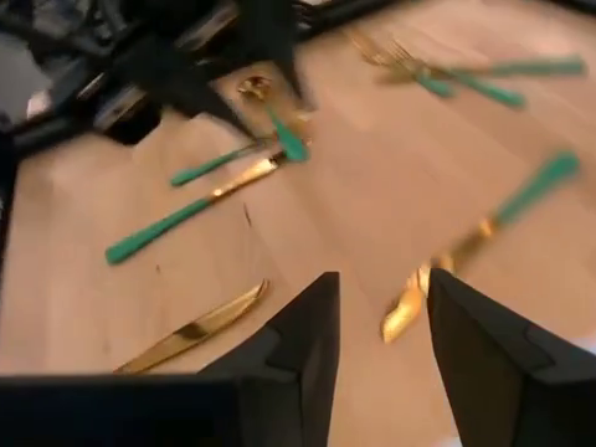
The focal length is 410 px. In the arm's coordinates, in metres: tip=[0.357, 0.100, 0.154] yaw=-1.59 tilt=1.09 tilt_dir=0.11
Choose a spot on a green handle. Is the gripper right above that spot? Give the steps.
Green handle: pixel (132, 243)
Where the gripper would land: (435, 440)
Offset right in the picture ≈ -0.257 m
Offset up in the picture ≈ 0.173 m
Picture right, in the arm's axes = (cos(yaw), sin(yaw)) = (cos(-1.59), sin(-1.59)) = (-0.019, -1.000)
Picture up, in the arm's axes = (-sin(yaw), cos(yaw)) = (1.000, -0.019)
Move = offset right × picture right + offset up × picture up = -0.257 × (-0.019, -1.000) + 0.173 × (1.000, -0.019) = (0.178, 0.254) m
Target = tip + move = (0.357, 0.100) + (0.178, 0.254) = (0.535, 0.354) m
Distance to move = √(0.178² + 0.254²) = 0.310 m
Lined up (within 0.02 m)? 0.310 ≥ 0.02, so no
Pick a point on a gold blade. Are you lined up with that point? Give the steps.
Gold blade: pixel (211, 323)
Where the gripper would land: (435, 440)
Offset right in the picture ≈ -0.156 m
Offset up in the picture ≈ 0.085 m
Picture right, in the arm's axes = (cos(yaw), sin(yaw)) = (cos(-1.59), sin(-1.59)) = (-0.019, -1.000)
Picture up, in the arm's axes = (-sin(yaw), cos(yaw)) = (1.000, -0.019)
Move = offset right × picture right + offset up × picture up = -0.156 × (-0.019, -1.000) + 0.085 × (1.000, -0.019) = (0.088, 0.154) m
Target = tip + move = (0.357, 0.100) + (0.088, 0.154) = (0.445, 0.254) m
Distance to move = √(0.088² + 0.154²) = 0.177 m
Lined up (within 0.02 m)? 0.177 ≥ 0.02, so no
